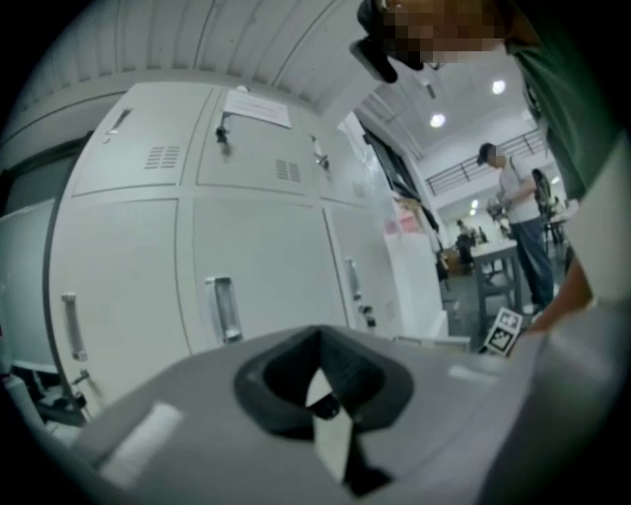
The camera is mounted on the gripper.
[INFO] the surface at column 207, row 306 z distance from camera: 19.3 centimetres
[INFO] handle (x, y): column 224, row 308
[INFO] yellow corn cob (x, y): no yellow corn cob visible
